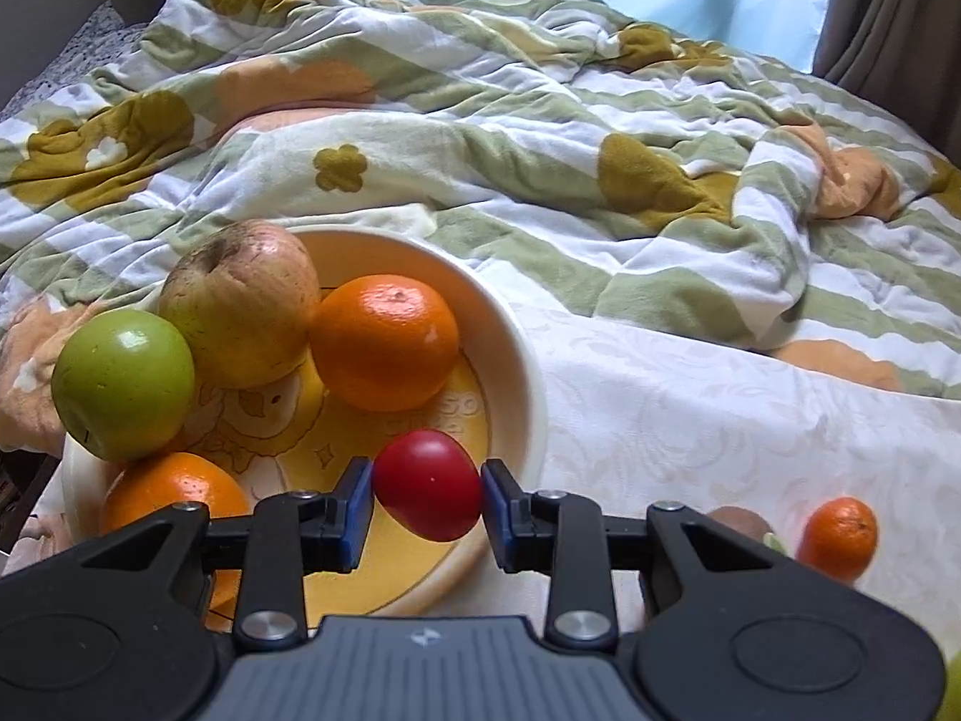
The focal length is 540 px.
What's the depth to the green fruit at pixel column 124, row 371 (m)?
0.150 meters

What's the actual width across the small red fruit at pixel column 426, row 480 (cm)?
3.0 centimeters

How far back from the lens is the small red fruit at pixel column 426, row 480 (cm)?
12.6 centimeters

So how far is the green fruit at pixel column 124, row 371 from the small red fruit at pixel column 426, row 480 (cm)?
10.1 centimeters

